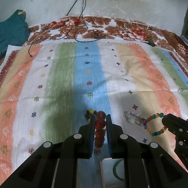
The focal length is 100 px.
* **3D dist the striped cloth at (66, 84) to the point at (171, 127):** 0.336 m
* **camera-nearest of the striped cloth at (66, 84) and the shallow tray at (107, 177):** The shallow tray
* **the point at (146, 89)-the point at (22, 122) closer to camera:** The point at (22, 122)
